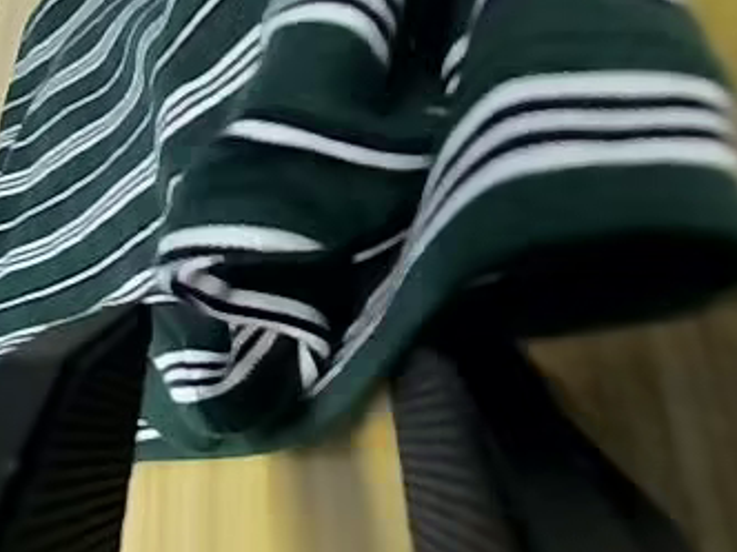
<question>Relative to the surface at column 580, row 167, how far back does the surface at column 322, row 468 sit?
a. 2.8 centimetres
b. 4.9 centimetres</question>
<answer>b</answer>
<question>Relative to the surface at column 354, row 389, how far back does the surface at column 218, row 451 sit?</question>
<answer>2.7 centimetres</answer>
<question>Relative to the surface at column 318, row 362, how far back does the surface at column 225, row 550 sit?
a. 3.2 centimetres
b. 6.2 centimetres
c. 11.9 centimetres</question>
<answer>a</answer>
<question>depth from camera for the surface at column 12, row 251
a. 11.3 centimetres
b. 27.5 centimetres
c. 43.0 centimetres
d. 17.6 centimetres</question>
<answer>b</answer>
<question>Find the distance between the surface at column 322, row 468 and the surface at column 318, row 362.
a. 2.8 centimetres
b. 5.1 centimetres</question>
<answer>a</answer>
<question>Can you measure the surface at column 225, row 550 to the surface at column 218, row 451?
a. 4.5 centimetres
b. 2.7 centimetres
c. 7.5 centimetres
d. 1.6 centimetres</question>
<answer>b</answer>
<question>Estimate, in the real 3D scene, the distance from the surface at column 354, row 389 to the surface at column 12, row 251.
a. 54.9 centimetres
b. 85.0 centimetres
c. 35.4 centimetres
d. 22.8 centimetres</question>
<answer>d</answer>
